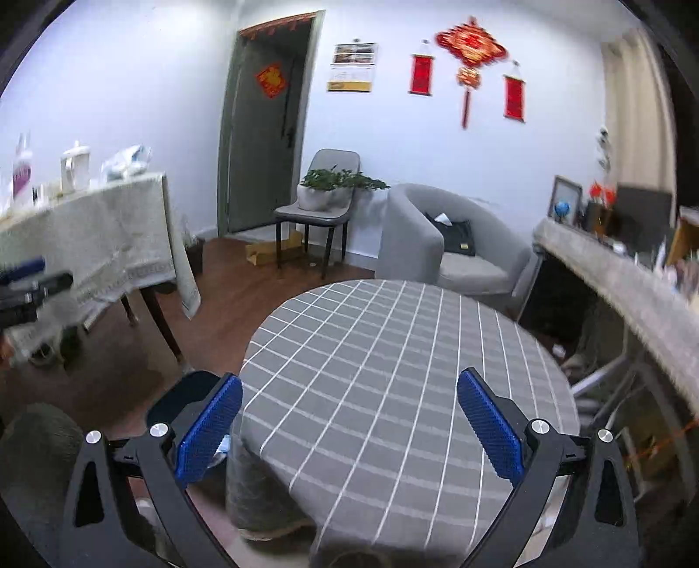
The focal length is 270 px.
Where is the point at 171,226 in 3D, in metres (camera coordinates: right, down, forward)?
(-0.479, -0.182, 0.592)

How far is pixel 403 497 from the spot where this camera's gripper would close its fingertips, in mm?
150

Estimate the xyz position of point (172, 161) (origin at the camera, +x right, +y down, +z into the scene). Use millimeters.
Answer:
(-1355, -1022, 1544)

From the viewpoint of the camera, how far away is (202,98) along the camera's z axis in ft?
4.943

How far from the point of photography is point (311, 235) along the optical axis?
6.583ft

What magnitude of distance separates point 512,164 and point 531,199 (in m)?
0.255

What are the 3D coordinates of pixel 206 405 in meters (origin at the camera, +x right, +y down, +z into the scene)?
(-0.051, 0.040, 0.081)

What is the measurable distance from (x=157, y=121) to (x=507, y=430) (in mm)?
2245

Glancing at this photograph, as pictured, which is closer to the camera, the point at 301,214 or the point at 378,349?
the point at 378,349

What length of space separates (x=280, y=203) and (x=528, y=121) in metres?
2.534

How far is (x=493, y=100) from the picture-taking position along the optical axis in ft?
3.879

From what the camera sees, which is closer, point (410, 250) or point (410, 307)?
point (410, 307)

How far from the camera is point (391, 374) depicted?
12.51 inches

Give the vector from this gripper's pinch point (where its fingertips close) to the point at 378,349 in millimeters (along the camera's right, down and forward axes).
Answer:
(38, 38, 230)

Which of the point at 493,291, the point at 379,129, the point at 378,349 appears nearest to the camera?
the point at 378,349

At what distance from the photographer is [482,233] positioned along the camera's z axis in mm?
1373

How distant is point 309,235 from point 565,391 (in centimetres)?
192.7

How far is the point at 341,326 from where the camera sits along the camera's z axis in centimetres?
39.8

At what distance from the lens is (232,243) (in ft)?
7.155

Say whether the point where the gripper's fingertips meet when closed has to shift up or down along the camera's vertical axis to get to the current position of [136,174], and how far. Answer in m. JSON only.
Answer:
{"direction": "up", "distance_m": 0.406}

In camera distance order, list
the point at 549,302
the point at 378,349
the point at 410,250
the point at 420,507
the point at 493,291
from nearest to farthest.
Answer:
the point at 420,507 → the point at 378,349 → the point at 410,250 → the point at 493,291 → the point at 549,302

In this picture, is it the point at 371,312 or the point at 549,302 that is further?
the point at 549,302

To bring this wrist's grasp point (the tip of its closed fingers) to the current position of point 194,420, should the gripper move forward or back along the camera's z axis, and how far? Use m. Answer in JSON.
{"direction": "back", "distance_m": 0.057}

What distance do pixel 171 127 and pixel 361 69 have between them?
56.93 inches

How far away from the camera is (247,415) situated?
235mm

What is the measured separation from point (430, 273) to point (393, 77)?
1.383 m

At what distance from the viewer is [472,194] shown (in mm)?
1505
